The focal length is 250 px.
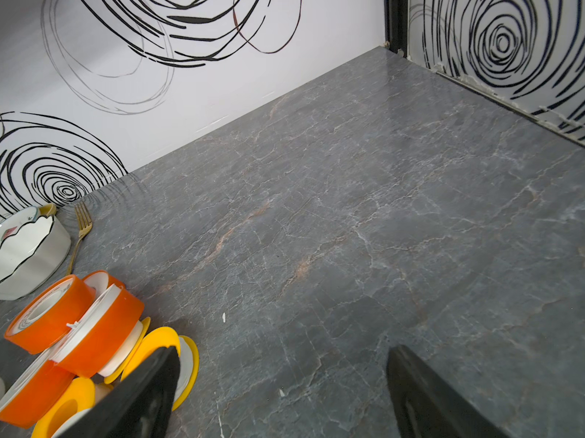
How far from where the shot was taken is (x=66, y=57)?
0.40 m

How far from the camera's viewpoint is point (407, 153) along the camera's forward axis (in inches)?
10.91

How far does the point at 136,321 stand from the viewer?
0.713 ft

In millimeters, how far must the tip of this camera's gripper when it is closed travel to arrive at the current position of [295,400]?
103

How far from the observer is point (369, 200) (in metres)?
0.26

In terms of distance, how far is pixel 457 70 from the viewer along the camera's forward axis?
394 mm

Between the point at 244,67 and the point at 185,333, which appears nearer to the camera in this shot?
the point at 185,333

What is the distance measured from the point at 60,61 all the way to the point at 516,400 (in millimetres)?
679

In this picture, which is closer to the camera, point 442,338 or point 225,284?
point 442,338

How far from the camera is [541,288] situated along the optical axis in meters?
0.17

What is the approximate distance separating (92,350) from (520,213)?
35.5cm

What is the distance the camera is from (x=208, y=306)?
242mm

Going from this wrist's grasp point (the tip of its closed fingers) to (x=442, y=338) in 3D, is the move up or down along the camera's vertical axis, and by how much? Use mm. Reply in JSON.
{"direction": "down", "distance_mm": 23}

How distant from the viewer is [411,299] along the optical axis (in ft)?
0.61

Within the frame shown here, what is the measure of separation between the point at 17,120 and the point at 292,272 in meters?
0.60

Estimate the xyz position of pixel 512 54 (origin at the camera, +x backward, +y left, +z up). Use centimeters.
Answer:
(-30.5, -26.3, 18.4)

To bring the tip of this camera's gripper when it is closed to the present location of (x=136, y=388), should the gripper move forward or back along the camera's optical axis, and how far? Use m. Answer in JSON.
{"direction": "back", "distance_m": 0.027}

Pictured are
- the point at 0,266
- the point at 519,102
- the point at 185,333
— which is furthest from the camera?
the point at 0,266

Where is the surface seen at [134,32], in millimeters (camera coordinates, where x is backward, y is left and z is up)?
(-403, 268, 296)

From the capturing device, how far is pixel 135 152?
0.52 metres

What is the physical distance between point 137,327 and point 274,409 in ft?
0.47

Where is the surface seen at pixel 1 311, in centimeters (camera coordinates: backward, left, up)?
(-36.1, 45.3, -13.4)

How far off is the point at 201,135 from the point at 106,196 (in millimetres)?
222

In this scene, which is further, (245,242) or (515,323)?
(245,242)

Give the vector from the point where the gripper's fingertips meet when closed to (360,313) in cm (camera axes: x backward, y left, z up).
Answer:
(-9.7, -5.6, -1.8)

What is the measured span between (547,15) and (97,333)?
1.656 feet

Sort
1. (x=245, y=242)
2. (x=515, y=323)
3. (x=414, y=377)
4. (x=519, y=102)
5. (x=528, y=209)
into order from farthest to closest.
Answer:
(x=519, y=102) > (x=245, y=242) > (x=528, y=209) > (x=515, y=323) > (x=414, y=377)
